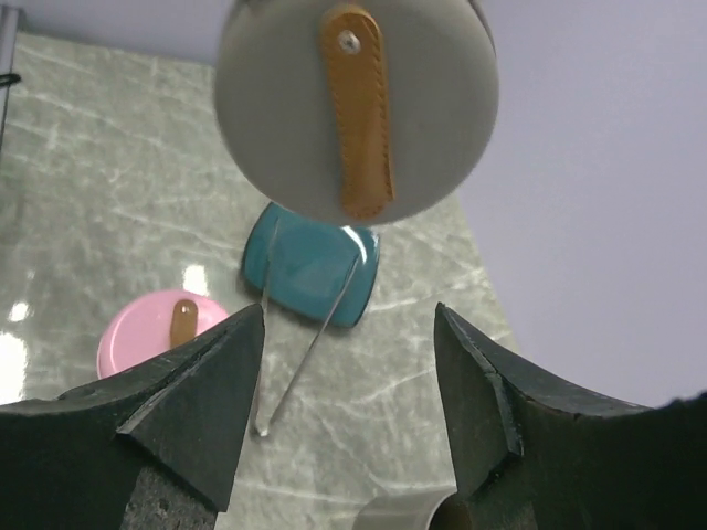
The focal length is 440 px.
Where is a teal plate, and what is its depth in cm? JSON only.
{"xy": [313, 254], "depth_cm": 62.5}
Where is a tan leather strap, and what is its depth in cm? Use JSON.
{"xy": [351, 38], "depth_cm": 13.0}
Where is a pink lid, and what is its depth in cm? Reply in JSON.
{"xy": [136, 337], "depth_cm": 33.4}
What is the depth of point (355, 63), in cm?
13.5
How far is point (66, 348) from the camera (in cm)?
45.4
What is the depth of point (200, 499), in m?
0.096
